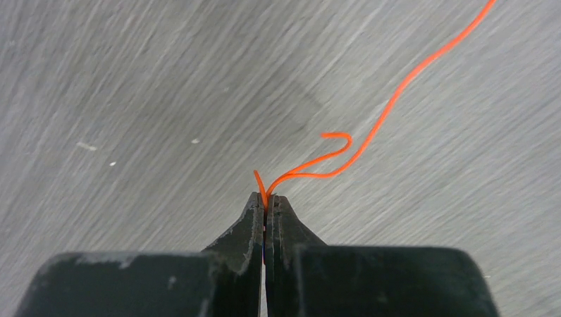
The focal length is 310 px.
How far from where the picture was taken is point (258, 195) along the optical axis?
0.456 ft

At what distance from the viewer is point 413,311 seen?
30 mm

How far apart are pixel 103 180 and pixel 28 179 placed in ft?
0.17

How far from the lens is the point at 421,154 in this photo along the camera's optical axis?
6.83 inches

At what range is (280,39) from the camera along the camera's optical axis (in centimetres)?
15.2

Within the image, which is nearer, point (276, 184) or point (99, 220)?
point (276, 184)

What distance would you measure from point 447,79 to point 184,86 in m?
0.14

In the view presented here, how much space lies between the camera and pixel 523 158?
6.76 inches

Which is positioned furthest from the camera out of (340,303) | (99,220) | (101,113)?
(99,220)

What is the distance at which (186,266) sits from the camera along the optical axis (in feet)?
0.11

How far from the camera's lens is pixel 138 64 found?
16.0 cm

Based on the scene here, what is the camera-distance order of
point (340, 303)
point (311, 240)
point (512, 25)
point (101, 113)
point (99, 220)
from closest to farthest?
1. point (340, 303)
2. point (311, 240)
3. point (512, 25)
4. point (101, 113)
5. point (99, 220)

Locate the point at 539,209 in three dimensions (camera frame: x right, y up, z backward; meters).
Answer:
(0.157, -0.031, -0.184)

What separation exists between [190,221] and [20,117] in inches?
4.61

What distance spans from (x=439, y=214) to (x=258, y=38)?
0.491ft

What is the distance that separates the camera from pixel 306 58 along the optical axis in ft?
0.51

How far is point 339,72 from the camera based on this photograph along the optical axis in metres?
0.16

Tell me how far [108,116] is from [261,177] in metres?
0.10

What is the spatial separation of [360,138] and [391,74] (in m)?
0.04

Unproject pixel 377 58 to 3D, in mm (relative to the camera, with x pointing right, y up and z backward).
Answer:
(49, 50, -154)

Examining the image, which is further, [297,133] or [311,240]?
[297,133]

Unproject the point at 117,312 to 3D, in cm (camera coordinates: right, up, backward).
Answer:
(-1.6, -1.5, -2.9)

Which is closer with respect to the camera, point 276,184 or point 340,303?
point 340,303
